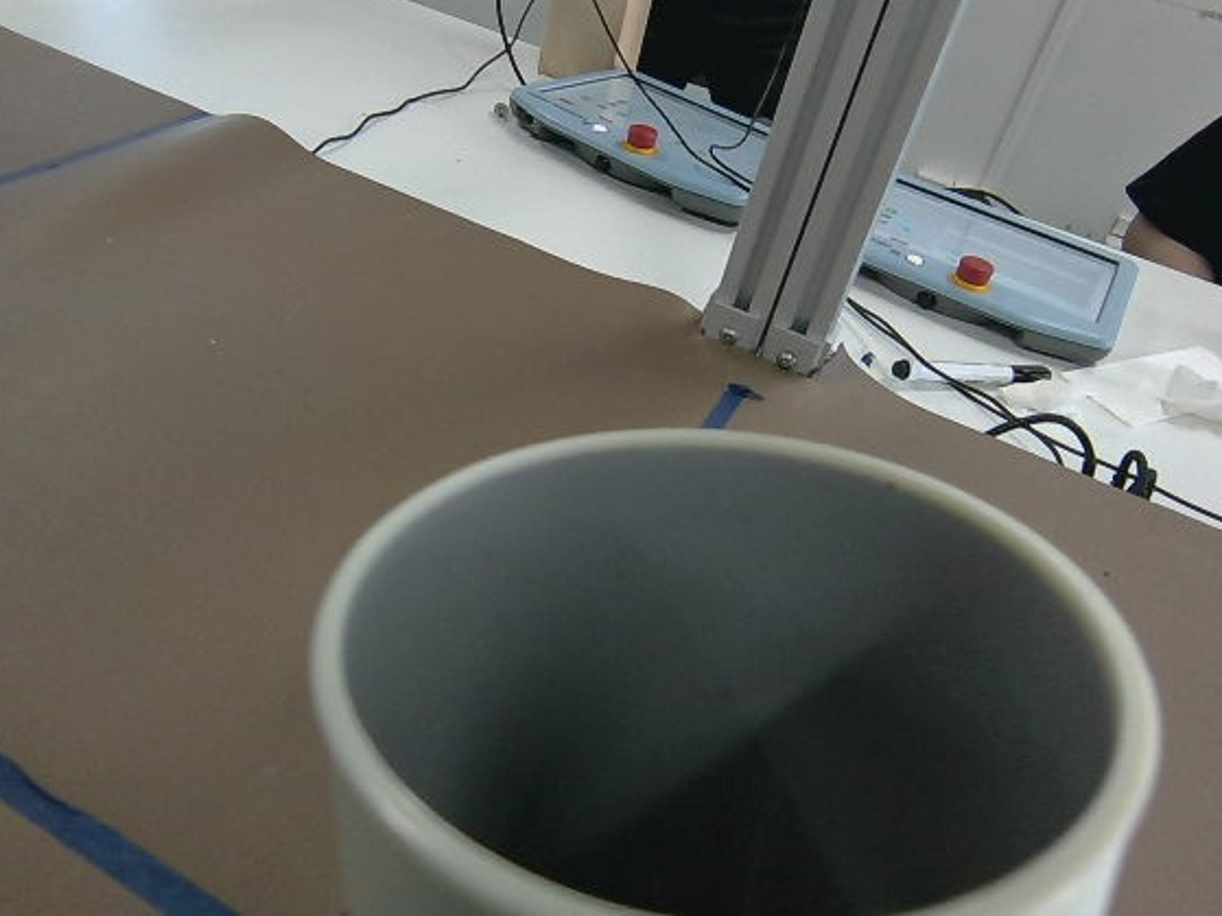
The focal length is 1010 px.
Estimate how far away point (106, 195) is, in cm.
56.0
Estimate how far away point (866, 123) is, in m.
0.46
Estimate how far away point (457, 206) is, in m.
0.88
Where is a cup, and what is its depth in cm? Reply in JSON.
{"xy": [685, 674], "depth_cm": 14.8}
